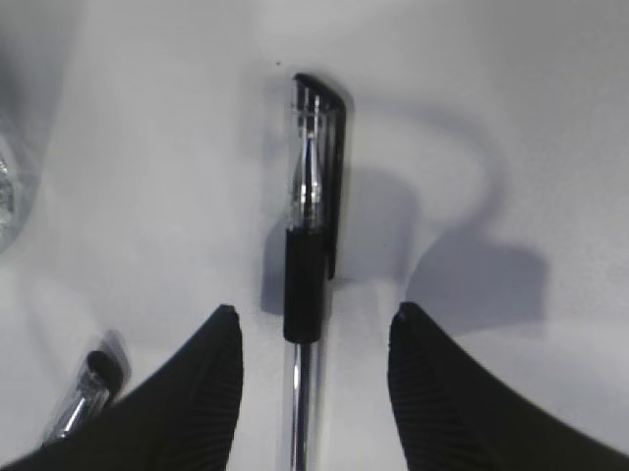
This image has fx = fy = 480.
The camera is separated from the spot at (x=39, y=312) by 15 cm.
The direct distance between the spot at (x=142, y=373) and the spot at (x=84, y=309) works out to 3 cm.
The distance between the camera and the spot at (x=33, y=155) comes out to 14 cm.
The distance from the camera to the spot at (x=601, y=388) is 12 cm.
The depth at the spot at (x=84, y=309) is 15 cm.
Along the camera's viewing axis, the spot at (x=411, y=240) is 12 cm out.
The direct distance between the spot at (x=411, y=240) and the spot at (x=39, y=312) works out to 12 cm.
Of the spot at (x=142, y=373) and the spot at (x=530, y=381), the more distant from the viewpoint is the spot at (x=142, y=373).
